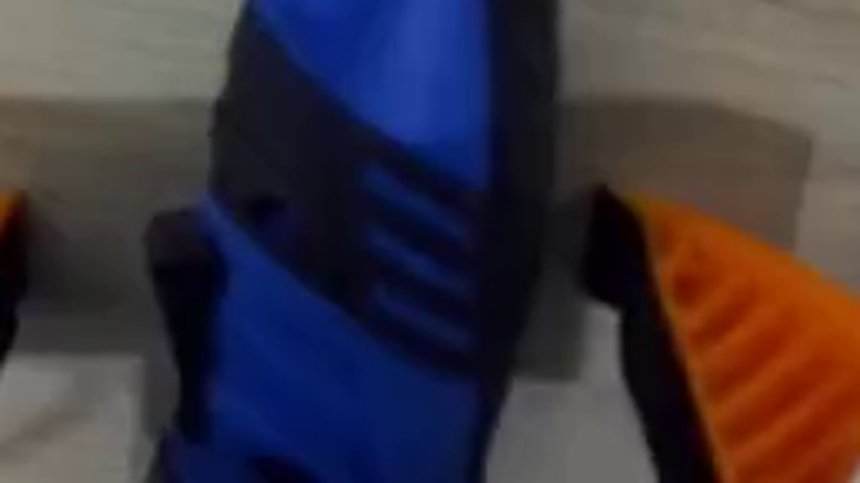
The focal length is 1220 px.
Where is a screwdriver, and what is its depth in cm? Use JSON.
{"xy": [355, 271], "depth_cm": 17.5}
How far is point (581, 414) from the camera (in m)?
0.22
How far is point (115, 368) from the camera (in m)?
0.22
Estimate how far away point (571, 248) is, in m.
0.21
